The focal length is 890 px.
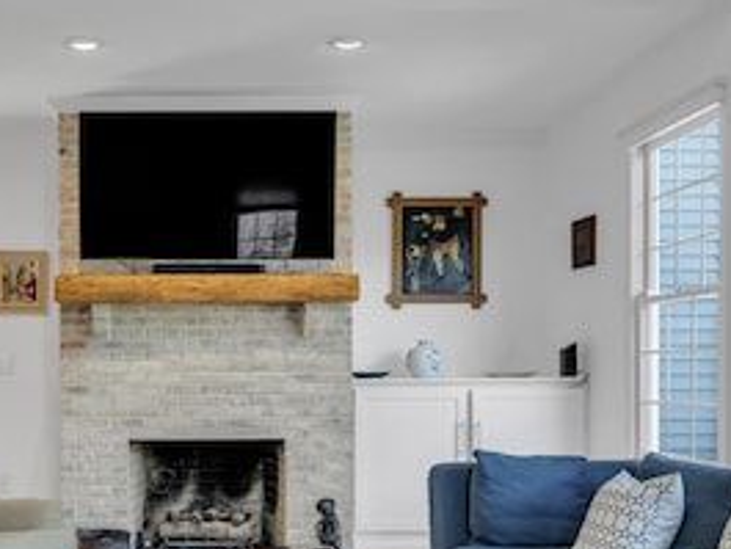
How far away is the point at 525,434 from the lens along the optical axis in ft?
17.2

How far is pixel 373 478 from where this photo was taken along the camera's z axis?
16.7 feet

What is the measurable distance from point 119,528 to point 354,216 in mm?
2399

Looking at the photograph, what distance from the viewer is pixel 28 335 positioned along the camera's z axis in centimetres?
518

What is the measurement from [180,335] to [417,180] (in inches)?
73.1

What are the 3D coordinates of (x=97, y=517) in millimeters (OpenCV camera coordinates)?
(-1467, 1334, 4635)

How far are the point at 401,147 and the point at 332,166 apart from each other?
3.04ft

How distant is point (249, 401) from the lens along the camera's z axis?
493 cm

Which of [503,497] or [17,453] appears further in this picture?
[17,453]

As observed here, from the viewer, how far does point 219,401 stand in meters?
4.91

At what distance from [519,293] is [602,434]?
44.5 inches

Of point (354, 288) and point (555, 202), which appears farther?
point (555, 202)

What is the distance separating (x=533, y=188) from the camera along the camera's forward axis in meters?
5.96

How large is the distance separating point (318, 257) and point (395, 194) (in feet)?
3.26

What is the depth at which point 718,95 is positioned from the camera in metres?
4.23

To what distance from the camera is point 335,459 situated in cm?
494

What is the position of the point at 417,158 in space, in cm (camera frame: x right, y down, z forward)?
(29, -70, 587)

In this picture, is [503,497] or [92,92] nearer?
[503,497]

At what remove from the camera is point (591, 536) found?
10.3ft

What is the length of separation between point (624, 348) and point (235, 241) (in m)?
2.09

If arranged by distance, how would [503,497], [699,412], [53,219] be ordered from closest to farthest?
[503,497]
[699,412]
[53,219]

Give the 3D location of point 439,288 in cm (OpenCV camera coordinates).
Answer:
(43, 10, 576)

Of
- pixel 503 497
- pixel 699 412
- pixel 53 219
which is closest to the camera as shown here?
pixel 503 497
